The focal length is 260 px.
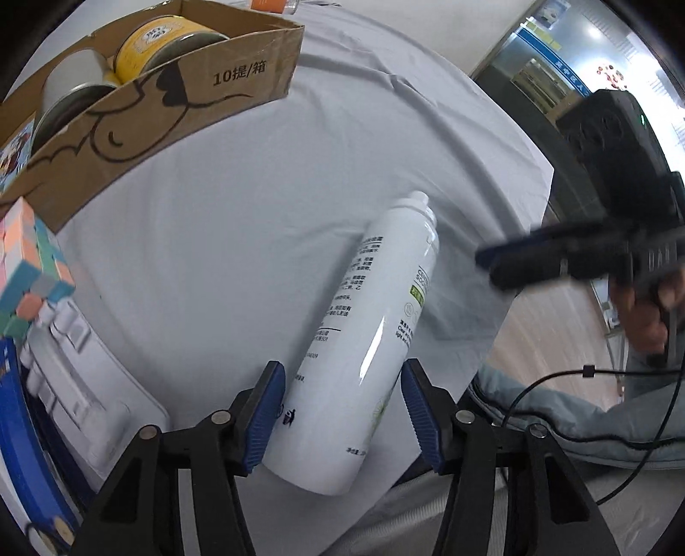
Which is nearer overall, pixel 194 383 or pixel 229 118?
pixel 194 383

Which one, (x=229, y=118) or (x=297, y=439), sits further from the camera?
(x=229, y=118)

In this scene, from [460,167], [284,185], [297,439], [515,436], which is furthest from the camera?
[460,167]

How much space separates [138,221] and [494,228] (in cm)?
25.0

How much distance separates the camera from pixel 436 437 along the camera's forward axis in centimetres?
6.9

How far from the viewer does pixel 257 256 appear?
123 mm

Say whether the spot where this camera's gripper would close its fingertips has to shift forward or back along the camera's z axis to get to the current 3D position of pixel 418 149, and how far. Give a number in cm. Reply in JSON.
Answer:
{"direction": "forward", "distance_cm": 5.2}

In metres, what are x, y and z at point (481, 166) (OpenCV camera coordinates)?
(0.129, -0.119, 0.203)

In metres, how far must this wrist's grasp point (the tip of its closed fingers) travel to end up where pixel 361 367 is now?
0.031

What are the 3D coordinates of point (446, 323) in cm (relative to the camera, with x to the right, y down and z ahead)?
(6.1, 1.8, 14.8)

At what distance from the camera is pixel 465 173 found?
0.194 m

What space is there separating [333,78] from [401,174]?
0.416 ft

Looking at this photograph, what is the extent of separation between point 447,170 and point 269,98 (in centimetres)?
15.2

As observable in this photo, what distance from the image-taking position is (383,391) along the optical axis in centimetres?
10.4

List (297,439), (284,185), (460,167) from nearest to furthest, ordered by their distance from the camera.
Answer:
(297,439)
(284,185)
(460,167)

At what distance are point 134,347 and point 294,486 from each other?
0.101m

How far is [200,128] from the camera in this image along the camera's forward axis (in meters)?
0.134

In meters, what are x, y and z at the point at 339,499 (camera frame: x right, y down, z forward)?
(-0.003, 0.106, 0.103)

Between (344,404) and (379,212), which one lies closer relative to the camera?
(344,404)

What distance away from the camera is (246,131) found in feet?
0.469

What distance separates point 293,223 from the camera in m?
0.134

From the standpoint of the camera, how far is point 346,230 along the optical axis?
142 mm

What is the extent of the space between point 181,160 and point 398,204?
13.5 centimetres

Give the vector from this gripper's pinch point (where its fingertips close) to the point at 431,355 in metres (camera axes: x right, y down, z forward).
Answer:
(0.050, 0.001, 0.010)

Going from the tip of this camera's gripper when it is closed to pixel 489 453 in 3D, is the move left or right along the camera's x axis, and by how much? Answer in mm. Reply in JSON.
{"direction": "right", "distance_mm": 42}

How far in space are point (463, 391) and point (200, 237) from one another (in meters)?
0.171

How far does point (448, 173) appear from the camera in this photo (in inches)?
7.30
